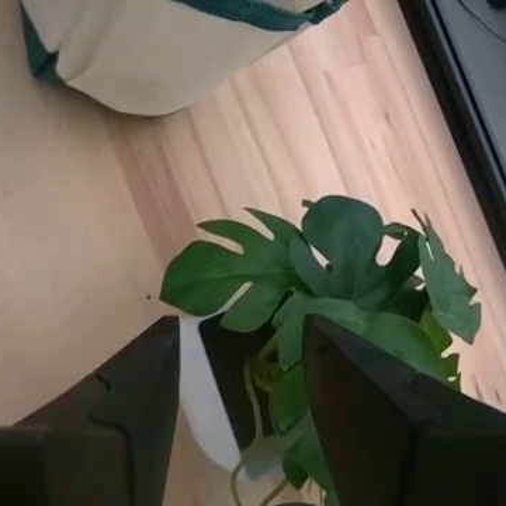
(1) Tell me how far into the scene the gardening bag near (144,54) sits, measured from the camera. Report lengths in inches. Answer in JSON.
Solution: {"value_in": 7.5}
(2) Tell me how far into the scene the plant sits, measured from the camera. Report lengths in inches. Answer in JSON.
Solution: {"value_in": 5.7}
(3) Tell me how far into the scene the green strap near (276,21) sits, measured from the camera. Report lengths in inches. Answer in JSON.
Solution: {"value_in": 6.8}
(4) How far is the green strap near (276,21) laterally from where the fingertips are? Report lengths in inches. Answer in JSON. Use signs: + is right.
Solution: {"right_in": 0.7}
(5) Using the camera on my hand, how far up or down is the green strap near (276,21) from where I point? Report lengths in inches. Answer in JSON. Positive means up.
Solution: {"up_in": 3.1}
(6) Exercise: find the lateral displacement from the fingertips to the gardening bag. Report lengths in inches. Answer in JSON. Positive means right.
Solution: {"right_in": -1.4}
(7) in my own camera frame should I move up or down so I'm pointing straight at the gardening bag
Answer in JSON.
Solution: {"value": "up"}
